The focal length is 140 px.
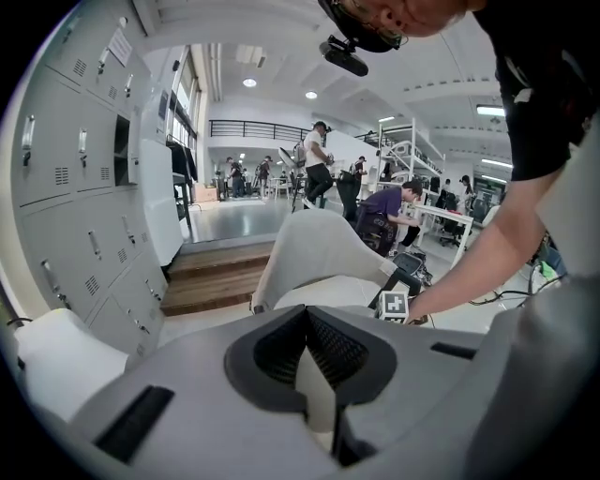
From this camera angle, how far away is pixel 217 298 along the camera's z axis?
0.904 m

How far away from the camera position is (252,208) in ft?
10.212

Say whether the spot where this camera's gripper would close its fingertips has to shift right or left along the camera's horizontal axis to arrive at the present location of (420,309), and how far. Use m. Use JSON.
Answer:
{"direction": "right", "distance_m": 0.278}

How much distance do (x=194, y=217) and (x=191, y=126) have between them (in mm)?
3510

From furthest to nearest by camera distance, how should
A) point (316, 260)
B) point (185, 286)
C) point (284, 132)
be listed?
point (284, 132) > point (185, 286) > point (316, 260)

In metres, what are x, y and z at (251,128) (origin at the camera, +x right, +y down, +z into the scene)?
(-2.208, -4.788, 5.141)

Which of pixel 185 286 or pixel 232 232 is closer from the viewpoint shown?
pixel 185 286

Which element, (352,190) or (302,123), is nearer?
(352,190)

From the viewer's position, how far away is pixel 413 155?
147.9 centimetres

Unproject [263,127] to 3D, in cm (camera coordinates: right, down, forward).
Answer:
(-170.7, -497.6, 530.5)

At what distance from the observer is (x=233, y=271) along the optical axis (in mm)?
1223

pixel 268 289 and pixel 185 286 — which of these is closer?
pixel 268 289

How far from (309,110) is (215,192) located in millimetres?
5963

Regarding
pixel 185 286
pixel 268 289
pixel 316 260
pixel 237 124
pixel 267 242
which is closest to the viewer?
pixel 268 289

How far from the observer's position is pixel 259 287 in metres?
0.342

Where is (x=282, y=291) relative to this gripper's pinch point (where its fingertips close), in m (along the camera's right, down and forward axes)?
(-0.069, 0.117, 0.319)

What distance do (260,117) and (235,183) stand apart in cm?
335.8

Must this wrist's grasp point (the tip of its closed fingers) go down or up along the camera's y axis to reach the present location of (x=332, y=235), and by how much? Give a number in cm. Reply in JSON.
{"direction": "up", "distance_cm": 5.9}

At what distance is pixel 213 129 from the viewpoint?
4.510 metres

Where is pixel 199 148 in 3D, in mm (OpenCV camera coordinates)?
(-3728, -3232, 3967)

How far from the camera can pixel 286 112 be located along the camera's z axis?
532.7 centimetres

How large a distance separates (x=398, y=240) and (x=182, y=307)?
2.712 metres

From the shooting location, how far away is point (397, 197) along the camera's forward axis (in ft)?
4.566

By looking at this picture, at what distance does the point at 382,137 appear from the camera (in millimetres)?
1831

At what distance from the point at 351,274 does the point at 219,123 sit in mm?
7372

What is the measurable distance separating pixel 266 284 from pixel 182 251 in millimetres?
1505

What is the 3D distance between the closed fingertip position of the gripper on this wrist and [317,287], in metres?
1.209
